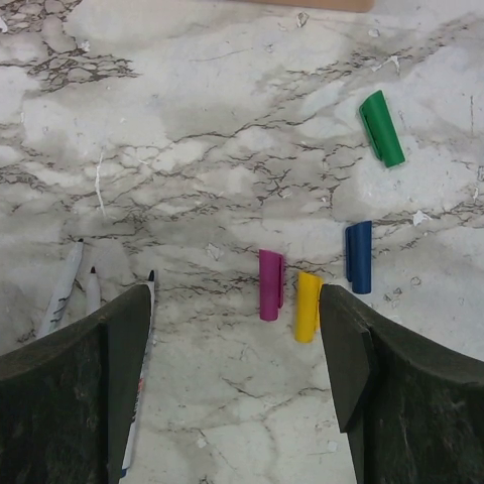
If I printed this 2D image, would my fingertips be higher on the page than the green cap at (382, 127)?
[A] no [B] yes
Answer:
A
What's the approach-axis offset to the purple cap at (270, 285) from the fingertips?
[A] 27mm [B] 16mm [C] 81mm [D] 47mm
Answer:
D
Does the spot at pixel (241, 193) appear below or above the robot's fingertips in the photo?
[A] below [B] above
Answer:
B
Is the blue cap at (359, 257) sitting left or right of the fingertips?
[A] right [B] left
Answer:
A
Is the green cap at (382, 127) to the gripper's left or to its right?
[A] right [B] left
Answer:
A
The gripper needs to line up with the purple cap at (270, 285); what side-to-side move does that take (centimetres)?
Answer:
Right by 1.8cm.
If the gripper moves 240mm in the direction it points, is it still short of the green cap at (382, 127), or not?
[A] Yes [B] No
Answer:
B
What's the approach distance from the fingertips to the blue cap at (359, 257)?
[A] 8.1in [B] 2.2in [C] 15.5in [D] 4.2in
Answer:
B
